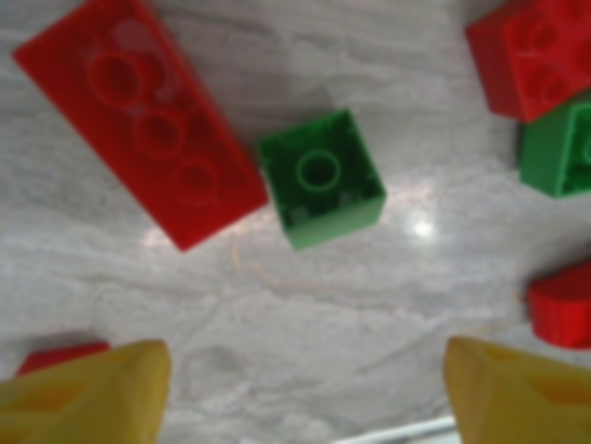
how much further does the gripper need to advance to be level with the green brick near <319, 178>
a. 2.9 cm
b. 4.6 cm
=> b. 4.6 cm
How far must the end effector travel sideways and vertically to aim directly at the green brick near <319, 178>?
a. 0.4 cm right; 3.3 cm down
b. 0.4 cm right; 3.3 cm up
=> b. 0.4 cm right; 3.3 cm up
